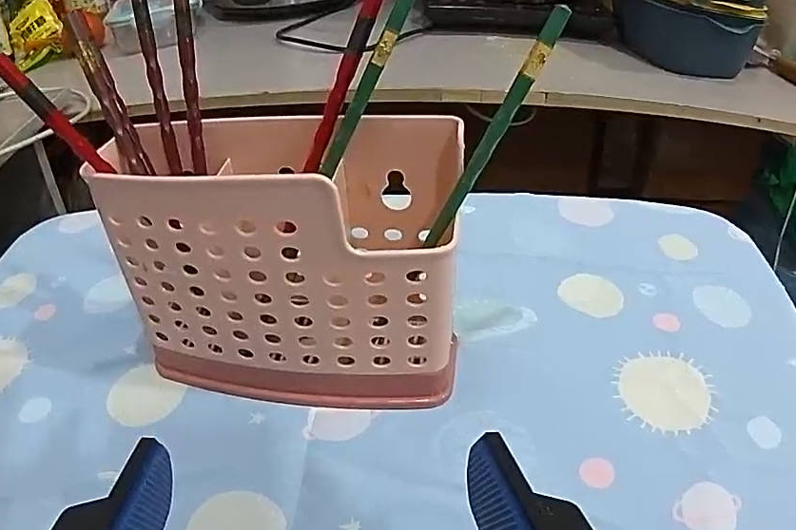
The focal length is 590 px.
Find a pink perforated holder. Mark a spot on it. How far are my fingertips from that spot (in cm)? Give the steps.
Where the fingertips would meet: at (324, 465), depth ≈ 12.9 cm
Pink perforated holder: at (276, 284), depth ≈ 28.5 cm
Forward = object depth - fingertip depth = 28.5 - 12.9 = 15.6 cm
Right of the fingertips ≈ -2.2 cm
Down from the fingertips ≈ -4.6 cm
Total distance = √(forward² + right² + down²) = √(15.6² + (-2.2)² + (-4.6)²) = 16.4 cm
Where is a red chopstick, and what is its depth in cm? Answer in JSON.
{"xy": [7, 69], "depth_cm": 21.9}
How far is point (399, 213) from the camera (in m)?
0.312
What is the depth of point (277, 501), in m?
0.290
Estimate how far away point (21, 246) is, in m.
0.509
